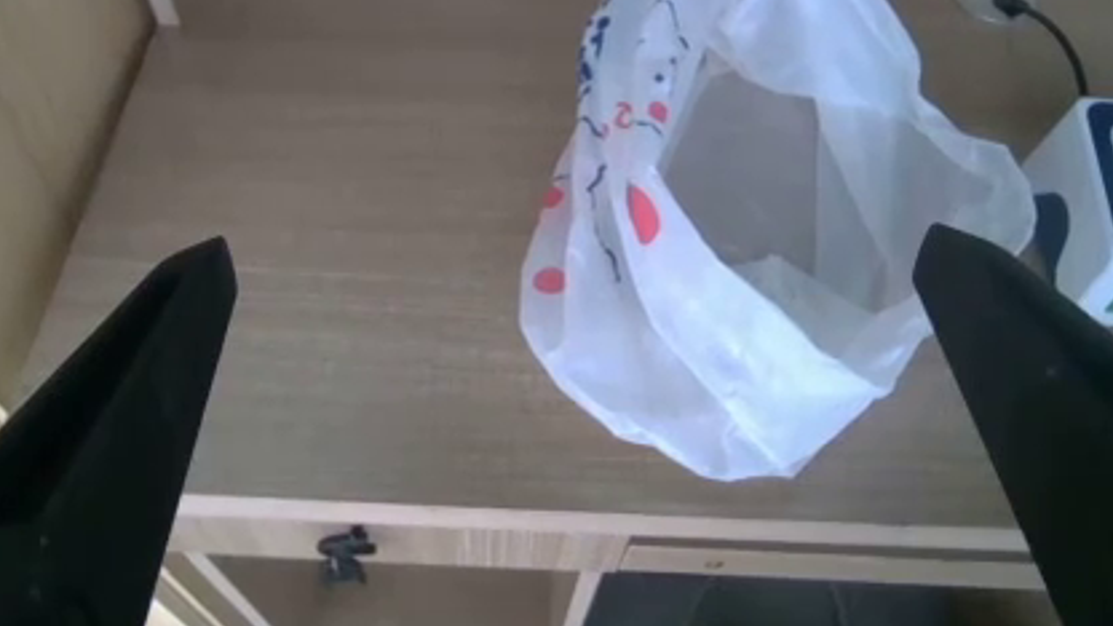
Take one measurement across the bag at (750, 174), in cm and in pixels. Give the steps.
True size ≈ 22.8 cm
Endpoints: (589, 25), (925, 336)
Size in the image = √((925 - 589)² + (336 - 25)²) = 458 px
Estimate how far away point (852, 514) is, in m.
0.41
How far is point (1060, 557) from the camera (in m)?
0.09
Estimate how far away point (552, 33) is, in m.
0.60
